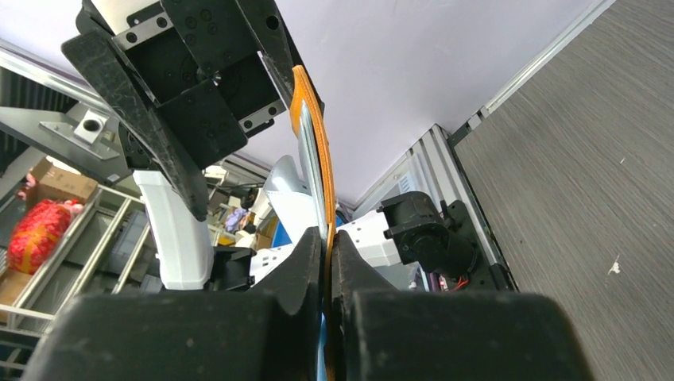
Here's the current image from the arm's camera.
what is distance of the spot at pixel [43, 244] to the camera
313.7 cm.
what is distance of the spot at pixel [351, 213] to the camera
85.6 cm.
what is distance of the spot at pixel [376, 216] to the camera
44.6 cm.
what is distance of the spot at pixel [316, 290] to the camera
8.3 cm.
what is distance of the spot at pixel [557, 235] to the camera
40.1 cm.
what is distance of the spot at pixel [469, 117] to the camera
69.6 cm.
